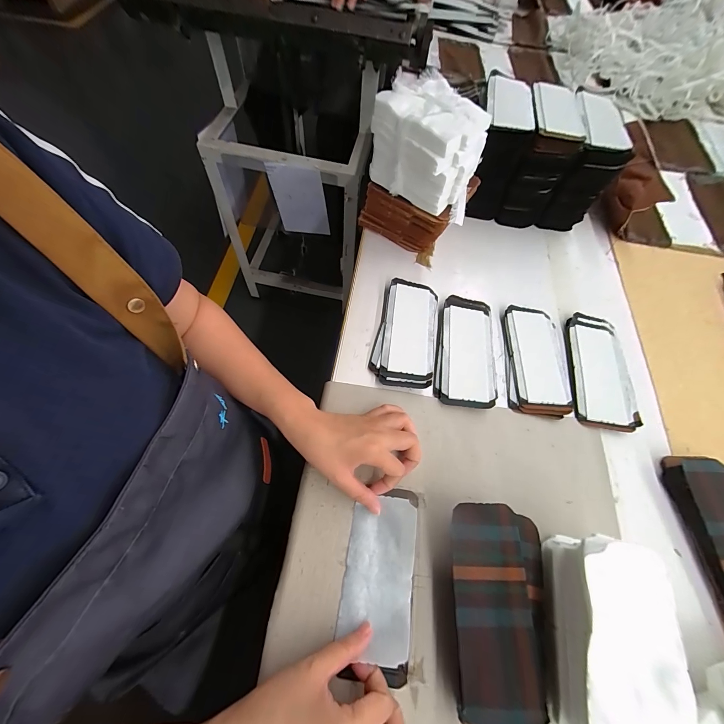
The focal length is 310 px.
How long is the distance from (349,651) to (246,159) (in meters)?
0.97

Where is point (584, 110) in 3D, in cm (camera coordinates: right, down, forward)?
(36.6, -41.4, 51.5)

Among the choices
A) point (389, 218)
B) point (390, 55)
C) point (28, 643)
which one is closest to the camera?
point (28, 643)

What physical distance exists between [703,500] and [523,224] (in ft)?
1.57

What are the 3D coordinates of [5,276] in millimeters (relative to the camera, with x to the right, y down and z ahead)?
(-179, -43, 157)

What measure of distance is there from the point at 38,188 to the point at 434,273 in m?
0.46

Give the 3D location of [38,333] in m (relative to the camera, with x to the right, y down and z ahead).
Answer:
(-0.174, -0.015, 0.168)

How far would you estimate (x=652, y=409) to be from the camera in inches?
16.86

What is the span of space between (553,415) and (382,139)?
429 millimetres

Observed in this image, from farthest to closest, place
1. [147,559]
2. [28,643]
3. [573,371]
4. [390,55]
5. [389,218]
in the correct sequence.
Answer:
[390,55] → [389,218] → [573,371] → [147,559] → [28,643]

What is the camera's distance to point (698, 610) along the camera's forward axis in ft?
1.08

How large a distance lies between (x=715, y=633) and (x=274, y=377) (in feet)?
1.75

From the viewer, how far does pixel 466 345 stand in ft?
1.46

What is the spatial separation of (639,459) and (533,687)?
0.29 meters

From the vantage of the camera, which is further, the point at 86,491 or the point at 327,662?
the point at 327,662

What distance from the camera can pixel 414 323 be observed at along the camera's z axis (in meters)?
0.45

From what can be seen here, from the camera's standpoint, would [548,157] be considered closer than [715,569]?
No

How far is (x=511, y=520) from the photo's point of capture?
0.33m

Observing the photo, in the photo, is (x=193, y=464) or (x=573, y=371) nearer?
(x=193, y=464)

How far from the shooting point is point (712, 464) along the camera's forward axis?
14.87 inches

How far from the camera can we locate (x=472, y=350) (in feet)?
1.46

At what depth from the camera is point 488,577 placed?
300 mm

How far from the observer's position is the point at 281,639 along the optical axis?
296 millimetres
